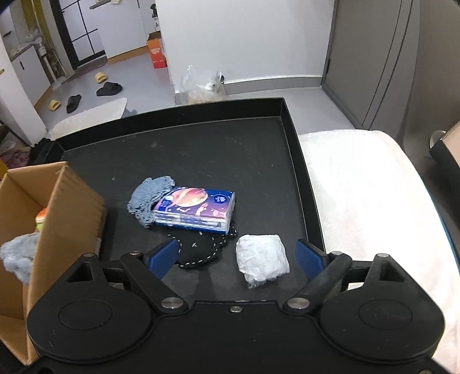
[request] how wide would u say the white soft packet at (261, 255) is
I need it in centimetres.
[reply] It's about 4.2 centimetres across.
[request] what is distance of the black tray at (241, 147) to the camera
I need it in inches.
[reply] That's 10.1 inches.
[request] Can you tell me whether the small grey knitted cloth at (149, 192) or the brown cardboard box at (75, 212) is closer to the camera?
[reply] the brown cardboard box
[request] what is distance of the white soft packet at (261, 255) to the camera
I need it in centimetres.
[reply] Close to 16.8 centimetres.
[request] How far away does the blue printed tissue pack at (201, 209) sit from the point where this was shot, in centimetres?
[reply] Close to 18.0 centimetres.
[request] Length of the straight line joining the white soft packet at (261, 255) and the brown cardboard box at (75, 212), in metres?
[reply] approx 0.171 metres
